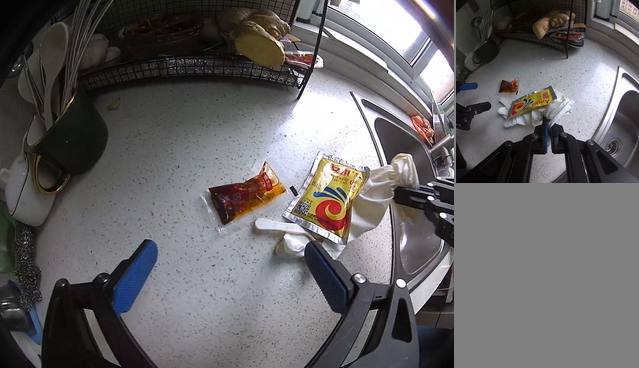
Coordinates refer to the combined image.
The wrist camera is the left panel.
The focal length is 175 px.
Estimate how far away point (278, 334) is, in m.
0.15
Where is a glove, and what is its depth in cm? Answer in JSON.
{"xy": [372, 198], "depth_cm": 17.5}
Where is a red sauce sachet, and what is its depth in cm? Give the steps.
Position in the image: (244, 198)
Endpoints: (215, 208), (277, 176)
Size in pixels = sqrt((277 - 215)^2 + (208 - 176)^2) = 70 px
Physical size: about 8.1 cm
Depth = focal length * physical size / size in pixels = 175 * 8.1 / 70 = 20.2 cm
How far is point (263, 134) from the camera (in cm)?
23.8
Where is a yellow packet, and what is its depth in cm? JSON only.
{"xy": [329, 198], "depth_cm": 19.7}
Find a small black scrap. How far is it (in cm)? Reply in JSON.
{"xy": [294, 190], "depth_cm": 21.5}
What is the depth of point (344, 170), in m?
0.21
